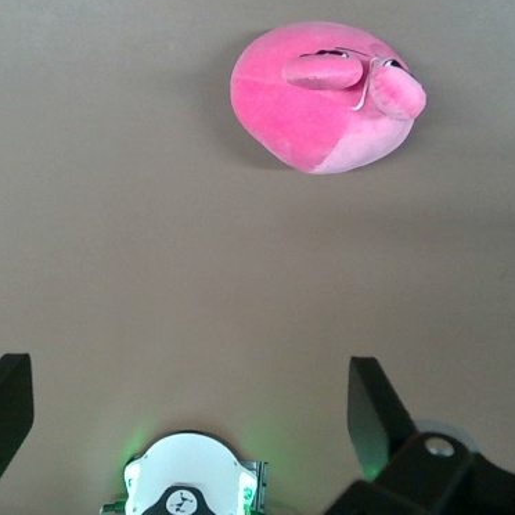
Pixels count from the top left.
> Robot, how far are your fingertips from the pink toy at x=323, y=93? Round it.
34 cm
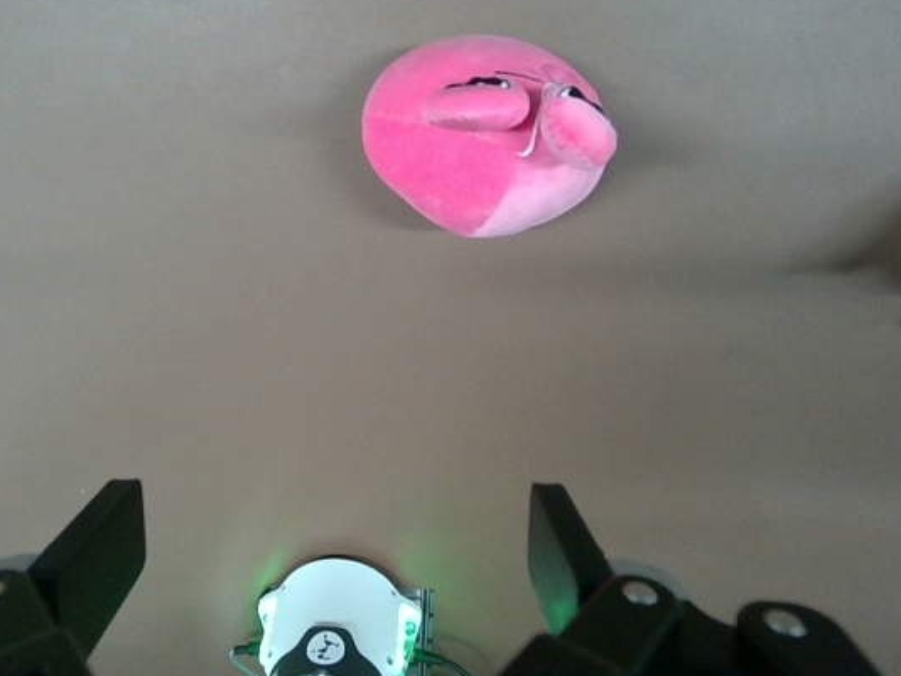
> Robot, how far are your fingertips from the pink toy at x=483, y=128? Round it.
28 cm
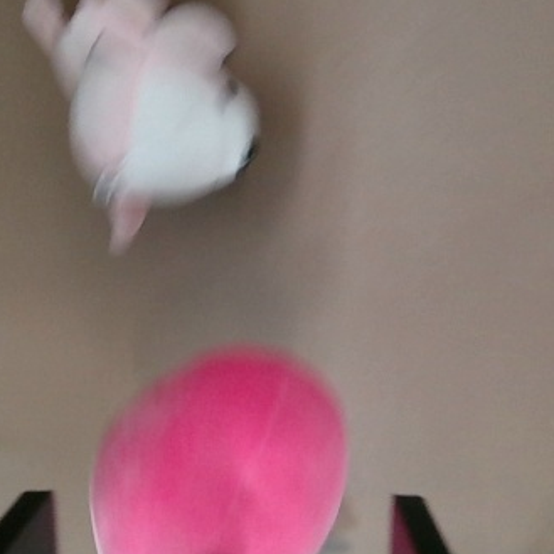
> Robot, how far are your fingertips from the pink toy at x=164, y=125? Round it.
32 cm
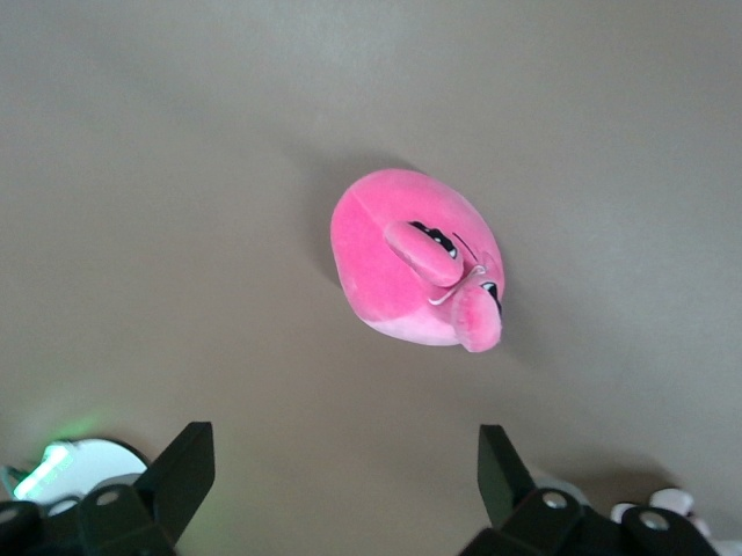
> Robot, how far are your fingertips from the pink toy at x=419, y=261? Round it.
16 cm
